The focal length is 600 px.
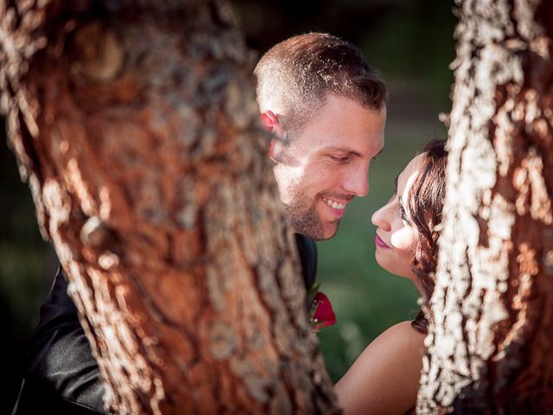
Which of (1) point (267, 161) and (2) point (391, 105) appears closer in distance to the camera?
(1) point (267, 161)

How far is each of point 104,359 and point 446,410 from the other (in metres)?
0.85

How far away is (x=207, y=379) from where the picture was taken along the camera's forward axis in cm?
126

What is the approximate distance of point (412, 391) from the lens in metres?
2.41

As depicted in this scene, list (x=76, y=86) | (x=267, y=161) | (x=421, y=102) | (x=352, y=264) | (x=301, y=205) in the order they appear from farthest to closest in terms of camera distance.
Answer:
(x=421, y=102) → (x=352, y=264) → (x=301, y=205) → (x=267, y=161) → (x=76, y=86)

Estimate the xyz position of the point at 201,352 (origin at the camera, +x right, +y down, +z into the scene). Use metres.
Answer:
(-0.15, 0.30, 1.23)

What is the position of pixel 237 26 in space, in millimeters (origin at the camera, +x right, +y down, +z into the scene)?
(-82, -380, 1254)

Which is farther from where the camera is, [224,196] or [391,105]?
[391,105]

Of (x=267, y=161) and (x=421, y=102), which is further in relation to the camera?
(x=421, y=102)

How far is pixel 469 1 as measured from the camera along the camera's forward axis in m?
1.33

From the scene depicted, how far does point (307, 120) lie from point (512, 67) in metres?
1.85

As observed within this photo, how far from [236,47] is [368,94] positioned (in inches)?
79.1

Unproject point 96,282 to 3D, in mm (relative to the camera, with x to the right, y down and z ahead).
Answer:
(-376, 156, 1248)

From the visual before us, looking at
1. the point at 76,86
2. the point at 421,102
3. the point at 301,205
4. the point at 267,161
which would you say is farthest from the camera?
the point at 421,102

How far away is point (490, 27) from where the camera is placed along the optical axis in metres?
1.29

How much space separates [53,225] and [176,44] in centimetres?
46

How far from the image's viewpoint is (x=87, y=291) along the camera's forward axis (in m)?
1.30

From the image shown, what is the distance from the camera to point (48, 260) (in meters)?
5.73

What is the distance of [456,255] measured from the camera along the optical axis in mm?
1440

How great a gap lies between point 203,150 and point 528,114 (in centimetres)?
69

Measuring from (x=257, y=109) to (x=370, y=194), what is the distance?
339 inches

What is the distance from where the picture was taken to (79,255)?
4.00ft

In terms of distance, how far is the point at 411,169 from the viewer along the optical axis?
8.70 feet
